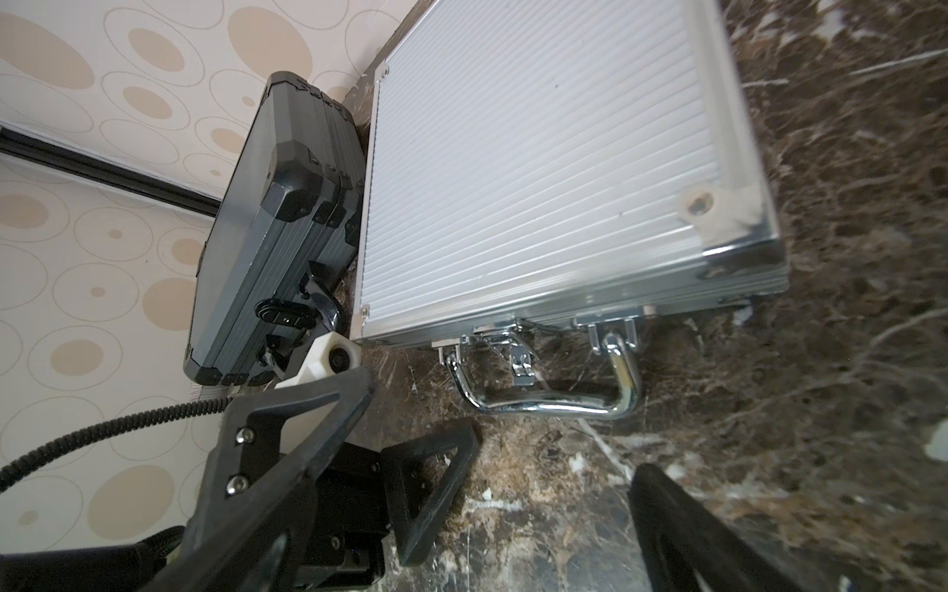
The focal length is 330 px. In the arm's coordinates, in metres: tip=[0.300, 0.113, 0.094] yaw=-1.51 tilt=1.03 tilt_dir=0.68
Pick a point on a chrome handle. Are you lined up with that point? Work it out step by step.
Chrome handle: pixel (561, 403)
Going straight down, the gripper lands at: (601, 455)
Error right in the image: about -0.014 m
Error up in the image: about 0.021 m
Image right, in the arm's axes = (cos(yaw), sin(yaw)) = (cos(-1.51), sin(-1.51)) = (0.061, -0.998)
Image up, in the arm's axes = (-sin(yaw), cos(yaw)) = (0.998, 0.061)
Move = error right * image right + error up * image up = -0.014 * (0.061, -0.998) + 0.021 * (0.998, 0.061) = (0.020, 0.015) m
Target = tip + move = (0.300, 0.113) + (0.020, 0.015) = (0.320, 0.128) m
Distance to move = sqrt(0.020^2 + 0.015^2) = 0.025 m
Lined up (within 0.02 m)? 0.025 >= 0.02, so no
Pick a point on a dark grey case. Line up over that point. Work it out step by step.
Dark grey case: pixel (288, 223)
Going straight down, the gripper lands at: (601, 455)
Error right in the image: about -0.234 m
Error up in the image: about 0.167 m
Image right, in the arm's axes = (cos(yaw), sin(yaw)) = (cos(-1.51), sin(-1.51)) = (0.061, -0.998)
Image up, in the arm's axes = (-sin(yaw), cos(yaw)) = (0.998, 0.061)
Move = error right * image right + error up * image up = -0.234 * (0.061, -0.998) + 0.167 * (0.998, 0.061) = (0.152, 0.244) m
Target = tip + move = (0.300, 0.113) + (0.152, 0.244) = (0.452, 0.357) m
Distance to move = sqrt(0.152^2 + 0.244^2) = 0.287 m
Lined up before the move (within 0.02 m)? 0.287 >= 0.02, so no
